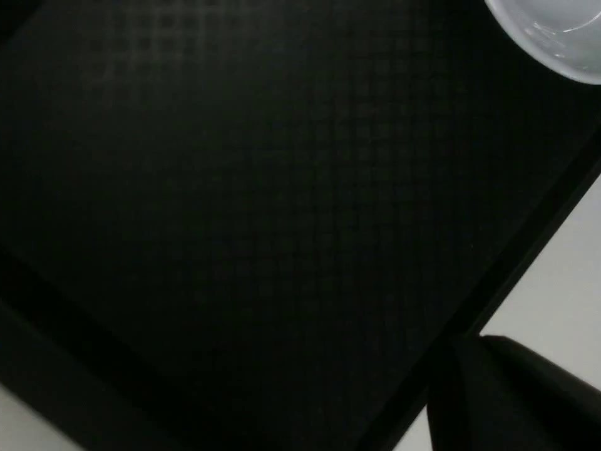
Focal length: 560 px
[request] Give the depth of the dish at <582, 37> relative to the camera. (in cm)
[reply] 31.1 centimeters.
[request] What's the distance from my viewpoint to the bare tray at <237, 220>, in cm?
[reply] 27.7 centimeters.
[request] What's the camera depth reading for the spot at pixel <506, 47>, in cm?
[reply] 31.1 centimeters.
[request] Quick one: depth of the spot at pixel <140, 275>, in cm?
[reply] 26.4 centimeters.
[request] Depth to the spot at pixel <515, 406>, please. (in cm)
[reply] 9.0 centimeters.
